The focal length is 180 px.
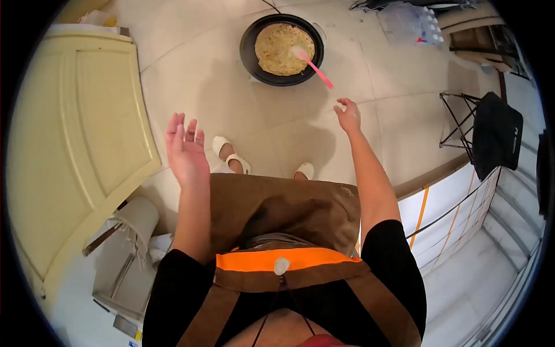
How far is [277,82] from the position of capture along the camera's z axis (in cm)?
68.4

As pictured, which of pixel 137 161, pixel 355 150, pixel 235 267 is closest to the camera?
pixel 235 267

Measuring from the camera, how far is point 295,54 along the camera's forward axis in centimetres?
64.0

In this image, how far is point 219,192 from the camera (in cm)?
54.1

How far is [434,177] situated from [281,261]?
1040mm

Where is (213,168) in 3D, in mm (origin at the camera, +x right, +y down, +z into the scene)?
(-273, -26, 713)

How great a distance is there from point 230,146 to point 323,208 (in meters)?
0.542

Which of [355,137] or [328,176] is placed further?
[328,176]

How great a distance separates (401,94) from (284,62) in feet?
2.300

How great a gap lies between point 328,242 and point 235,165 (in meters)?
0.553

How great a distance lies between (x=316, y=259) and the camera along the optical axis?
0.259 meters

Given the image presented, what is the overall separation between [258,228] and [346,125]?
1.220 ft

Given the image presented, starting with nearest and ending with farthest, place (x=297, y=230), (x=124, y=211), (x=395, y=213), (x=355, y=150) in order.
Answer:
(x=395, y=213)
(x=355, y=150)
(x=297, y=230)
(x=124, y=211)

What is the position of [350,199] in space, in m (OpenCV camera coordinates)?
(0.218, 0.076, 0.509)

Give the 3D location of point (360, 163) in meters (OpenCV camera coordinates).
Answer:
(0.196, -0.027, 0.396)

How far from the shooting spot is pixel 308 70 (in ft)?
2.169

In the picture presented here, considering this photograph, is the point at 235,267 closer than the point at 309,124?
Yes

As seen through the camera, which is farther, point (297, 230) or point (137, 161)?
point (137, 161)

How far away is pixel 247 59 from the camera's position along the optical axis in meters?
0.619

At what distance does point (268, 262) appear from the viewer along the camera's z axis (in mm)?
254

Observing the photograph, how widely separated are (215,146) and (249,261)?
27.26 inches

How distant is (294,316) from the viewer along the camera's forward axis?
0.580ft

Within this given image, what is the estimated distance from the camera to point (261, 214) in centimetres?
48.4
